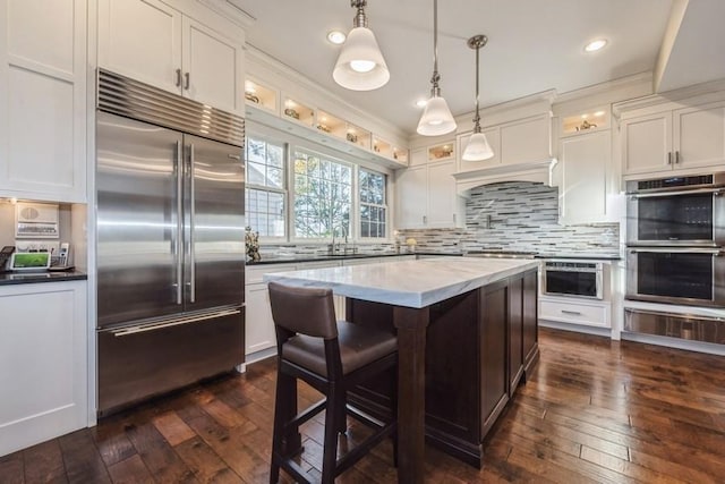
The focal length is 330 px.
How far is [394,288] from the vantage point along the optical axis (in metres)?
1.16

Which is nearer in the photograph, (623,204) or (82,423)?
(82,423)

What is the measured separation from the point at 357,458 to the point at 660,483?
4.42ft

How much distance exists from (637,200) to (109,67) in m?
4.51

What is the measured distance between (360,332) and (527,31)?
282 cm

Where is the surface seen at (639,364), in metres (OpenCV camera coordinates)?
(2.36, 1.04, 2.80)

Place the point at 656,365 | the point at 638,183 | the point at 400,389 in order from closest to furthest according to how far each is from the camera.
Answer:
1. the point at 400,389
2. the point at 656,365
3. the point at 638,183

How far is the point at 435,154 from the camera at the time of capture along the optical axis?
16.5 ft

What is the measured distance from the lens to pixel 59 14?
1792 mm

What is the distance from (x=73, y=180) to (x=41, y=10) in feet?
2.91

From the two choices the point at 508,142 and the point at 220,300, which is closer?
the point at 220,300

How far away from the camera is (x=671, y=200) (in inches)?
124

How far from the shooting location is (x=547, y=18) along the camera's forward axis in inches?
101

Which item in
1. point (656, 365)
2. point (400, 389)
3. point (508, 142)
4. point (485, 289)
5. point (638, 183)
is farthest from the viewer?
point (508, 142)

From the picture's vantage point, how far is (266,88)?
10.2 feet

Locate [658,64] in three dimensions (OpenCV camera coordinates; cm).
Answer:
(274, -164, 305)

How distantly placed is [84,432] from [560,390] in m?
2.96

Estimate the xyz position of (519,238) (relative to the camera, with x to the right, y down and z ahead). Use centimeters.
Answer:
(215, -5, 452)

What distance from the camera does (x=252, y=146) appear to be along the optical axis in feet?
11.2

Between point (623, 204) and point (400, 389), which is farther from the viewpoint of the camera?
point (623, 204)

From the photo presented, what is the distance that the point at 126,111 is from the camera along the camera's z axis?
1.98 meters

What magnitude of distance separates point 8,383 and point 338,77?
2251 millimetres

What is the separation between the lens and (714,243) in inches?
116
